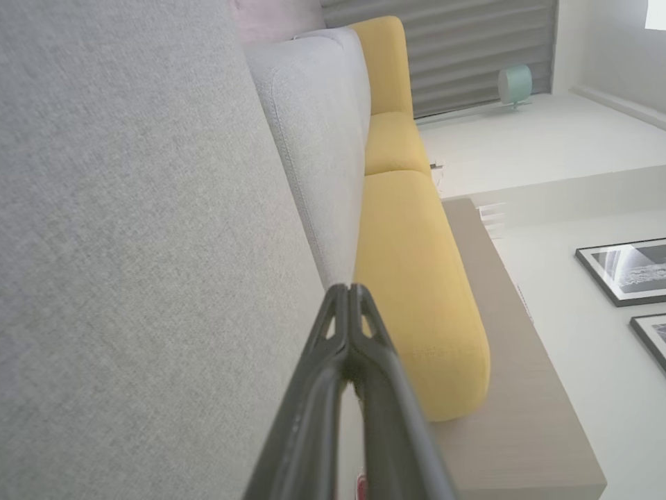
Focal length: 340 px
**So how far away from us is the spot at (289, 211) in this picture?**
Roughly 40.8 cm from the viewpoint.

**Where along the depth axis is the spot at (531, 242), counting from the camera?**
Estimated at 190.6 cm.

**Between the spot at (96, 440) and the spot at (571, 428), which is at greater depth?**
That would be the spot at (571, 428).

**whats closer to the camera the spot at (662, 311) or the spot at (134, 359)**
the spot at (134, 359)

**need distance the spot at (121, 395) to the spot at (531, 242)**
roughly 215.3 cm

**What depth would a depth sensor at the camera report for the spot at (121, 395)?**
I'd estimate 15.1 cm.

